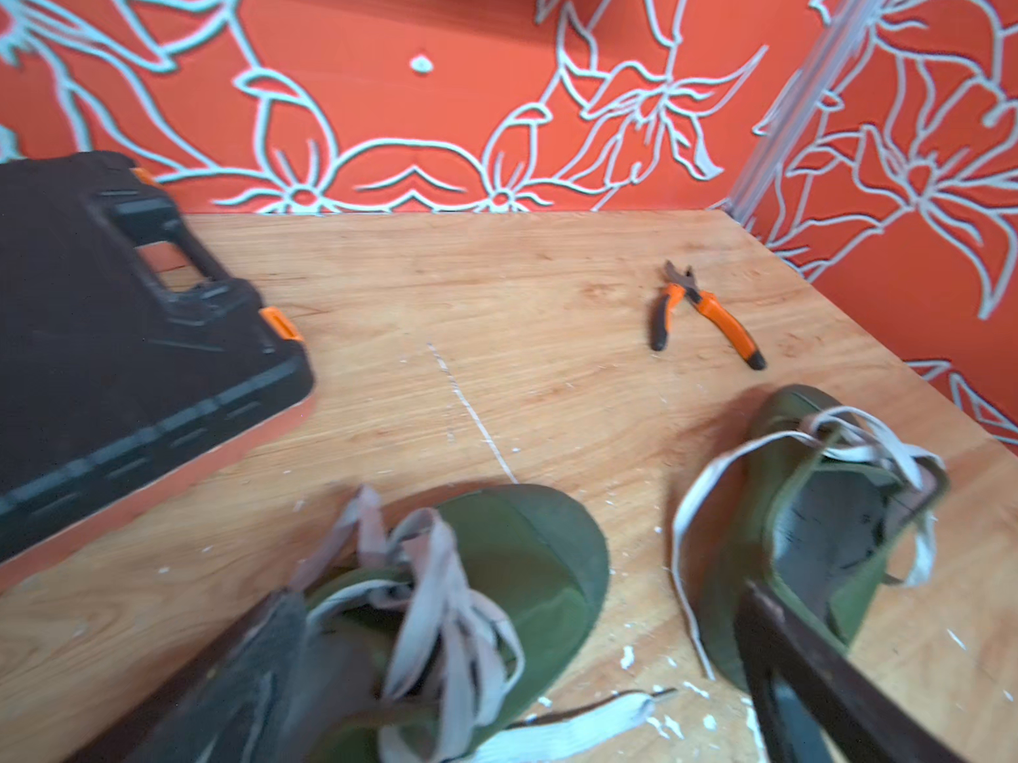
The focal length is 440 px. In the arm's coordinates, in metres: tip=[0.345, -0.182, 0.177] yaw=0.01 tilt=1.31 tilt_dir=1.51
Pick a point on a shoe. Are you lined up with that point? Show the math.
Shoe: pixel (433, 638)
Going straight down, the gripper lands at: (468, 689)
Error right in the picture ≈ -0.012 m
Error up in the picture ≈ 0.014 m
Picture right, in the arm's axes = (cos(yaw), sin(yaw)) = (cos(0.01), sin(0.01)) = (1.000, 0.010)
Picture up, in the arm's axes = (-sin(yaw), cos(yaw)) = (-0.010, 1.000)
Move = error right * picture right + error up * picture up = -0.012 * (1.000, 0.010) + 0.014 * (-0.010, 1.000) = (-0.012, 0.014) m
Goal = tip + move = (0.345, -0.182) + (-0.012, 0.014) = (0.333, -0.168) m
Length of the move = sqrt((-0.012)^2 + 0.014^2) = 0.018 m
Lined up (within 0.02 m)? 0.018 < 0.02, so yes
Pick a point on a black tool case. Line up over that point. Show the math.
Black tool case: pixel (66, 379)
Going straight down, the gripper lands at: (468, 689)
Error right in the picture ≈ -0.200 m
Error up in the picture ≈ 0.115 m
Picture right, in the arm's axes = (cos(yaw), sin(yaw)) = (cos(0.01), sin(0.01)) = (1.000, 0.010)
Picture up, in the arm's axes = (-sin(yaw), cos(yaw)) = (-0.010, 1.000)
Move = error right * picture right + error up * picture up = -0.200 * (1.000, 0.010) + 0.115 * (-0.010, 1.000) = (-0.201, 0.113) m
Goal = tip + move = (0.345, -0.182) + (-0.201, 0.113) = (0.144, -0.069) m
Length of the move = sqrt((-0.201)^2 + 0.113^2) = 0.231 m
Lined up already (within 0.02 m)? 0.231 >= 0.02, so no
